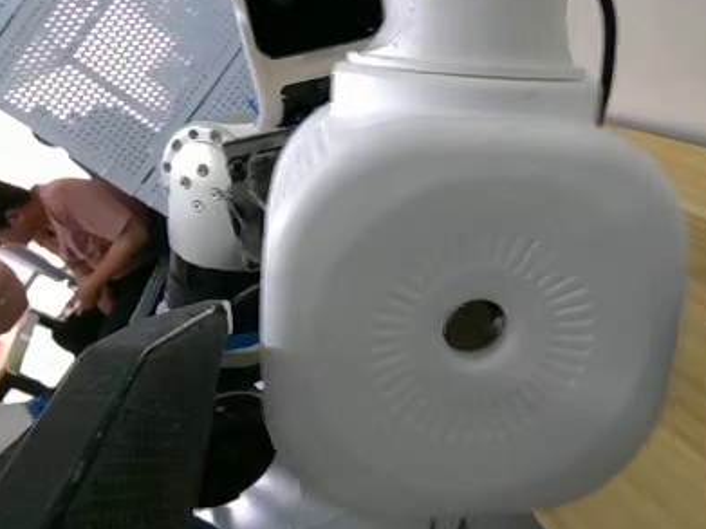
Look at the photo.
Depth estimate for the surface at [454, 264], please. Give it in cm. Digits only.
9.1
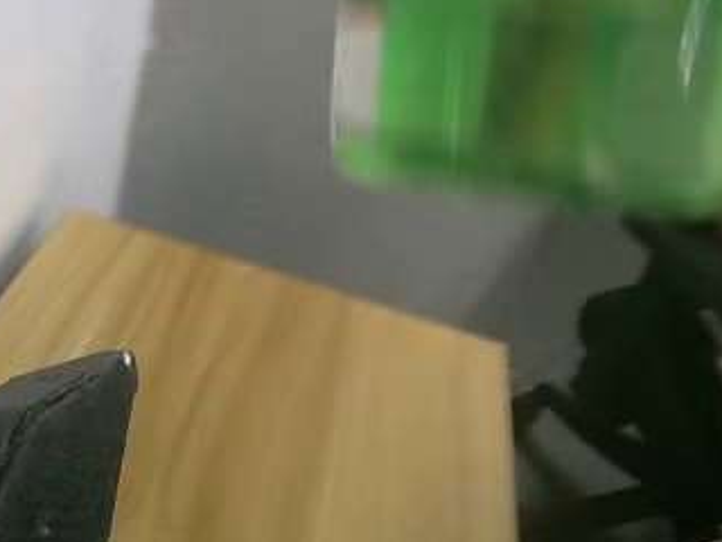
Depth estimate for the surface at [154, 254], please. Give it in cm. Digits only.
51.5
